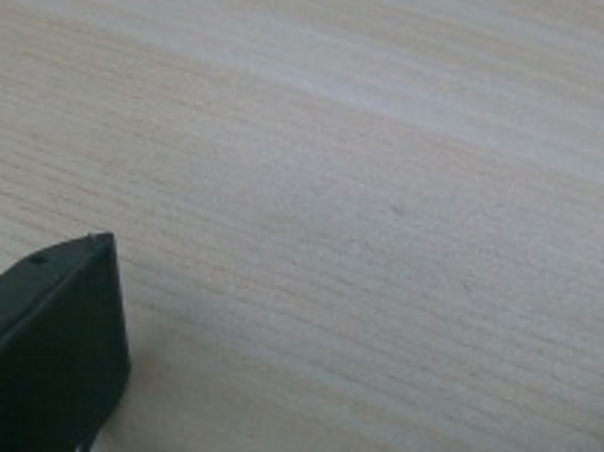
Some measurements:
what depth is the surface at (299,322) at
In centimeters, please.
Approximately 10.4cm.

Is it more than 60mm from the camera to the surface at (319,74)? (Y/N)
Y.

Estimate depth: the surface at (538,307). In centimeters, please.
Approximately 10.2cm.

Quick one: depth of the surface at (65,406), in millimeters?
Approximately 73mm.

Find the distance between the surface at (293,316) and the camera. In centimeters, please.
Approximately 10.5cm.

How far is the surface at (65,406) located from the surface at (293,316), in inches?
Approximately 1.6in.

